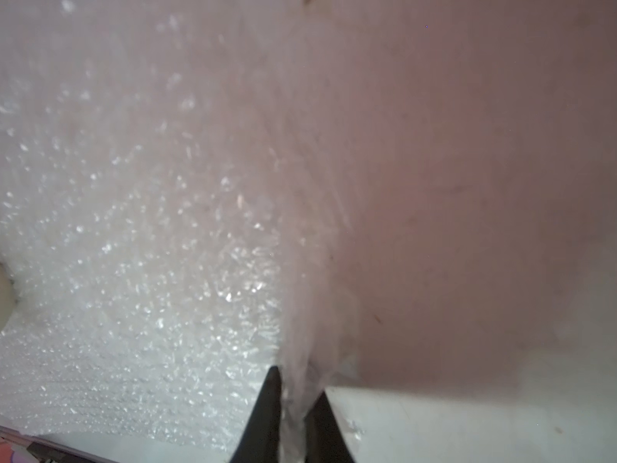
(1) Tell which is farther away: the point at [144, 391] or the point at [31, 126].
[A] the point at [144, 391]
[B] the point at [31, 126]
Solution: A
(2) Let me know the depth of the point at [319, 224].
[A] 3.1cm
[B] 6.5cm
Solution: B
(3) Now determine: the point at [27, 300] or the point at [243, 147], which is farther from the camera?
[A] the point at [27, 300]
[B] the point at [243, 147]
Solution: A
